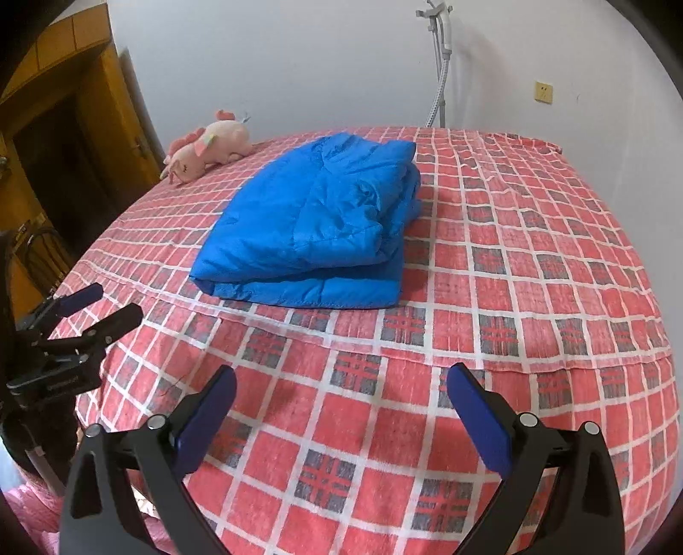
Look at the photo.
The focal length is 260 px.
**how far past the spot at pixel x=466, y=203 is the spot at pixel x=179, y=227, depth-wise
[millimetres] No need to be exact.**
111 millimetres

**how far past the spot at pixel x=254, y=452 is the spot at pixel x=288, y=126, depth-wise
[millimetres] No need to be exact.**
949 millimetres

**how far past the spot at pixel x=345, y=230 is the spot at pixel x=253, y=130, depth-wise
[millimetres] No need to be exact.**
995 millimetres

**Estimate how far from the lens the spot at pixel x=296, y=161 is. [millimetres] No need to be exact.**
311 millimetres

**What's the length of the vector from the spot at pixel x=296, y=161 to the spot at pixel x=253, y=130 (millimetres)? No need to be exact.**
1209 millimetres

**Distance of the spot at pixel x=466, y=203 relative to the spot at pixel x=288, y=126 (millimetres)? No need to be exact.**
1140 millimetres

